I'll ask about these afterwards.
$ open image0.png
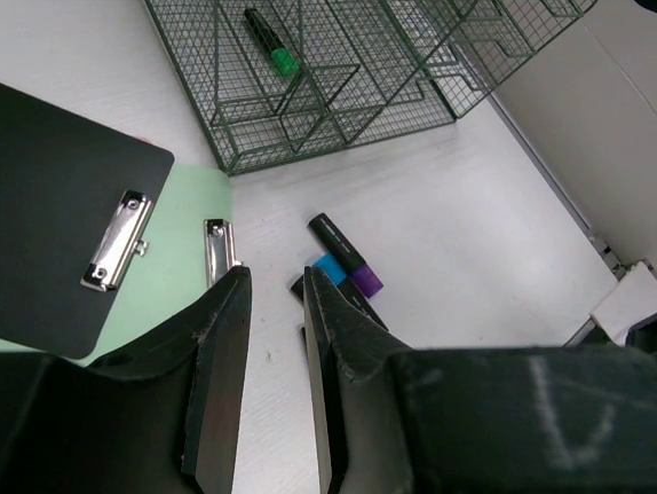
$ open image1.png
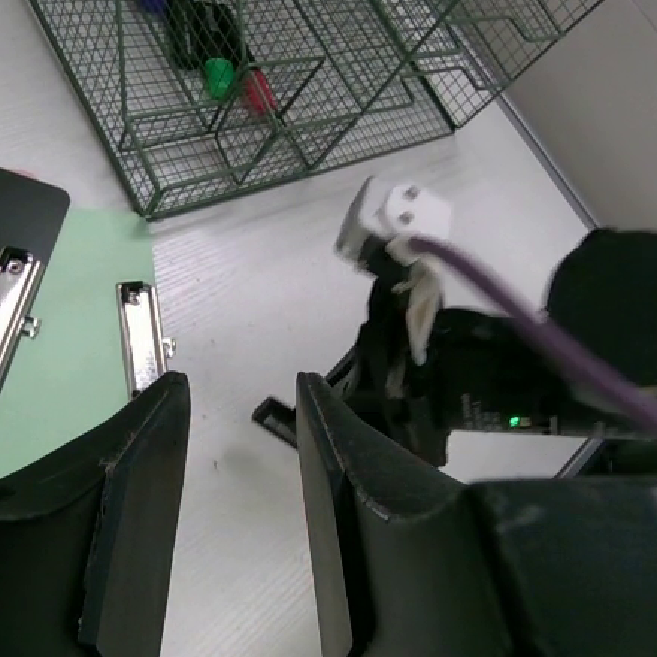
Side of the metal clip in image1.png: left.
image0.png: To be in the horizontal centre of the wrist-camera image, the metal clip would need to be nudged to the right.
